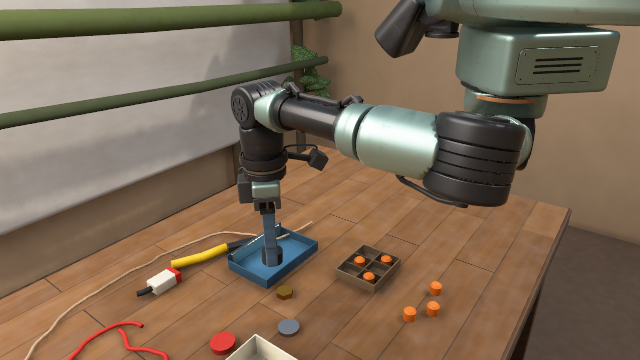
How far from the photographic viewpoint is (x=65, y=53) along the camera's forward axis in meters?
1.919

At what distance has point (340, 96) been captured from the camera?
10.721 feet

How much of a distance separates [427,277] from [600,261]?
6.005 feet

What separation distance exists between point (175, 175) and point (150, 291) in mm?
1928

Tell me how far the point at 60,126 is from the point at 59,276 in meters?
1.267

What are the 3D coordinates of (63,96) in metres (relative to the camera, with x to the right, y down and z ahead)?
(-1.162, -0.378, 1.957)

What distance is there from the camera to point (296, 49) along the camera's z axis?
2.873 metres

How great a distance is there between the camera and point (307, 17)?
100.41 inches

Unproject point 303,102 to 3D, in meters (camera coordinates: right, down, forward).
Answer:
(-0.020, -0.092, 0.515)

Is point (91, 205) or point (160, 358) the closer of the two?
point (160, 358)

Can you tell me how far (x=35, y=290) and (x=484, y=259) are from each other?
0.996 metres

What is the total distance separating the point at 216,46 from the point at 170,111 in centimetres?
48.9

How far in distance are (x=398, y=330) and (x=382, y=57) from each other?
2428 millimetres

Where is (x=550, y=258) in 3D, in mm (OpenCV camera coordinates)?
(538, 183, 1008)

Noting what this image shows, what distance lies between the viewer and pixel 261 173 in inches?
23.74

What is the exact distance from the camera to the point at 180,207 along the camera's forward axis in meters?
2.822

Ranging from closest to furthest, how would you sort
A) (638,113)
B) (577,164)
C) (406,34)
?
1. (406,34)
2. (638,113)
3. (577,164)

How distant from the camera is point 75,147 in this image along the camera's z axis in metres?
2.056

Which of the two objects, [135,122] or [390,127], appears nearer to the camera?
[390,127]

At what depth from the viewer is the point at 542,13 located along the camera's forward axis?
0.986 feet

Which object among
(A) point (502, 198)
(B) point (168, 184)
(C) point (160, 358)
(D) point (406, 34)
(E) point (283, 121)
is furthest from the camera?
(B) point (168, 184)

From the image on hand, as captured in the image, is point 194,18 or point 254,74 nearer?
point 194,18

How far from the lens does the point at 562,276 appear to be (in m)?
2.166
